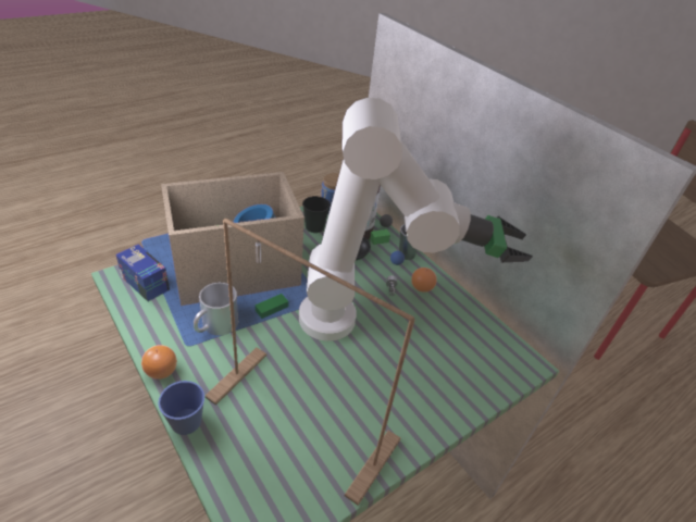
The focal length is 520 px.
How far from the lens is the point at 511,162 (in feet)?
3.84

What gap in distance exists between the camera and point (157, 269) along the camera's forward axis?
122.8 cm

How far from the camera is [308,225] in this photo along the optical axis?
1.50 metres

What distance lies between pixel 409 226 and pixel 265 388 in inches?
18.05

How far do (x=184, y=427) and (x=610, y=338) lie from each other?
1762 mm

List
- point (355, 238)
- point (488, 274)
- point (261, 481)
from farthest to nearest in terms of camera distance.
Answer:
point (488, 274) → point (355, 238) → point (261, 481)

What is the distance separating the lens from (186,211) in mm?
1304

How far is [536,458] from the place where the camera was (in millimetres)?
1809

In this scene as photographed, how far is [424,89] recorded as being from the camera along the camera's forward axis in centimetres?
132.1

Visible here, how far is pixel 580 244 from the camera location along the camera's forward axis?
1094mm

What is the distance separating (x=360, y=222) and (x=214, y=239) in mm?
349

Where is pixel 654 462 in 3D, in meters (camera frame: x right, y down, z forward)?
(1.088, 0.717, 1.840)

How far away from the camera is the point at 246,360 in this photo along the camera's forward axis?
1137mm

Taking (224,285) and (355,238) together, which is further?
(224,285)

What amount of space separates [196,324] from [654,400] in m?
1.84

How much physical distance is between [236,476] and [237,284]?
0.47 meters

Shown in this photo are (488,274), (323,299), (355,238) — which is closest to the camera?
(355,238)

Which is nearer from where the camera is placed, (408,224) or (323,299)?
(408,224)

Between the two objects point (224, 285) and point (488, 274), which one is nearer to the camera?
point (224, 285)

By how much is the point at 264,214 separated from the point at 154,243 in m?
0.34

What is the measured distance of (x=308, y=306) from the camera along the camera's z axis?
4.080ft

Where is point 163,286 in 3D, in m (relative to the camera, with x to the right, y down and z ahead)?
(-0.450, 0.062, 1.263)

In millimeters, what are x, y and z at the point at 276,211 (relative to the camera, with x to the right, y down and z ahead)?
(-192, -134, 1399)
